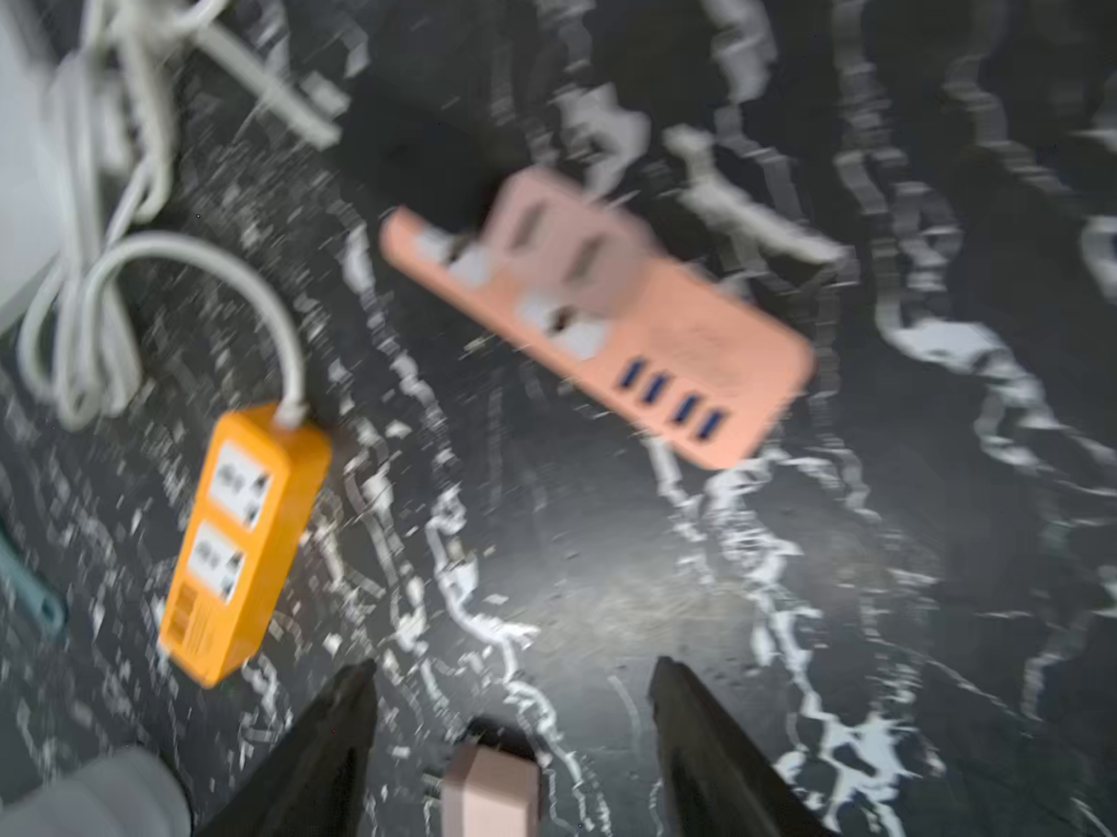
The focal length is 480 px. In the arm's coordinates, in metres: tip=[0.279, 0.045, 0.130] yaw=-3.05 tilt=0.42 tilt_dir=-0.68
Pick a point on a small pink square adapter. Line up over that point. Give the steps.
Small pink square adapter: at (488, 794)
Spot straight below the gripper: (606, 490)
Gap right in the picture ≈ -0.048 m
Gap up in the picture ≈ -0.141 m
Picture right, in the arm's axes = (cos(yaw), sin(yaw)) = (cos(-3.05), sin(-3.05)) = (-0.996, -0.091)
Picture up, in the arm's axes = (-sin(yaw), cos(yaw)) = (0.091, -0.996)
Move = gap right × picture right + gap up × picture up = -0.048 × (-0.996, -0.091) + (-0.141) × (0.091, -0.996) = (0.035, 0.145) m
New position = tip + move = (0.279, 0.045) + (0.035, 0.145) = (0.314, 0.190) m
Distance to move = √(0.035² + 0.145²) = 0.149 m
Lined up to begin with (within 0.02 m)? 0.149 ≥ 0.02, so no
